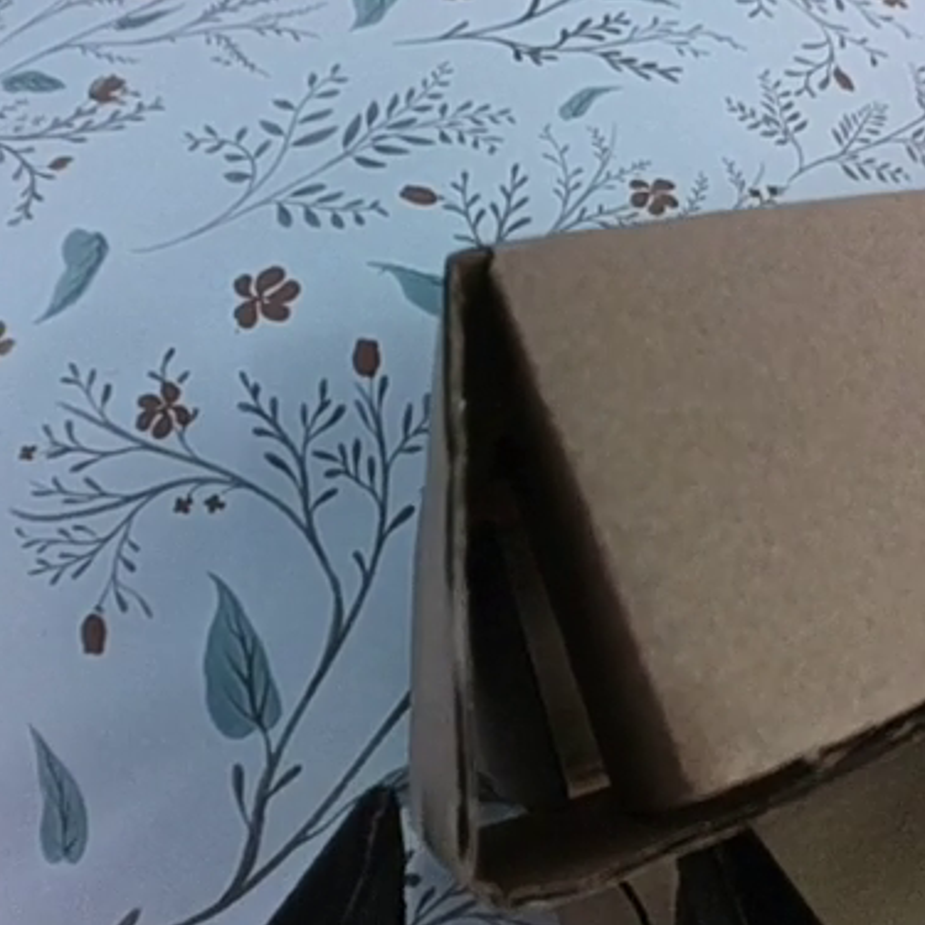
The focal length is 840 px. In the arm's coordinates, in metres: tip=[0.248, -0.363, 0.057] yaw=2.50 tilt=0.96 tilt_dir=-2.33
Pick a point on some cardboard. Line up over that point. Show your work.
Cardboard: at (793, 467)
Spot straight below the gripper: (492, 830)
Error right in the picture ≈ 0.011 m
Error up in the picture ≈ 0.027 m
Picture right, in the arm's axes = (cos(yaw), sin(yaw)) = (cos(2.50), sin(2.50)) = (-0.801, 0.598)
Picture up, in the arm's axes = (-sin(yaw), cos(yaw)) = (-0.598, -0.801)
Move = error right × picture right + error up × picture up = 0.011 × (-0.801, 0.598) + 0.027 × (-0.598, -0.801) = (-0.025, -0.015) m
New position = tip + move = (0.248, -0.363) + (-0.025, -0.015) = (0.223, -0.378) m
Length of the move = √((-0.025)² + (-0.015)²) = 0.029 m
Lined up before the move (within 0.02 m)? 0.029 ≥ 0.02, so no
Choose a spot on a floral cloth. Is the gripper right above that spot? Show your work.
Floral cloth: at (146, 104)
Spot straight below the gripper: (492, 830)
Error right in the picture ≈ -0.106 m
Error up in the picture ≈ 0.174 m
Picture right, in the arm's axes = (cos(yaw), sin(yaw)) = (cos(2.50), sin(2.50)) = (-0.801, 0.598)
Picture up, in the arm's axes = (-sin(yaw), cos(yaw)) = (-0.598, -0.801)
Move = error right × picture right + error up × picture up = -0.106 × (-0.801, 0.598) + 0.174 × (-0.598, -0.801) = (-0.019, -0.203) m
New position = tip + move = (0.248, -0.363) + (-0.019, -0.203) = (0.229, -0.566) m
Length of the move = √((-0.019)² + (-0.203)²) = 0.204 m
Lined up (within 0.02 m)? 0.204 ≥ 0.02, so no
